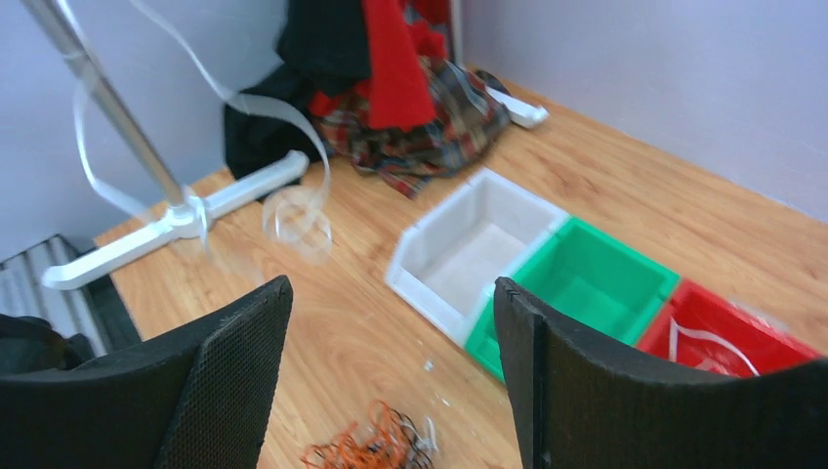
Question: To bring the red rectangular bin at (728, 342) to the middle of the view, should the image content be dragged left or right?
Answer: left

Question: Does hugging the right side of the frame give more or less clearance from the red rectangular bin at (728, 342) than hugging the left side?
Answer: less

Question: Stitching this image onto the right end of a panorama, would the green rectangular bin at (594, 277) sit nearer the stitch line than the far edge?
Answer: no

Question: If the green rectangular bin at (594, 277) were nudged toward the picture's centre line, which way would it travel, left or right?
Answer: left

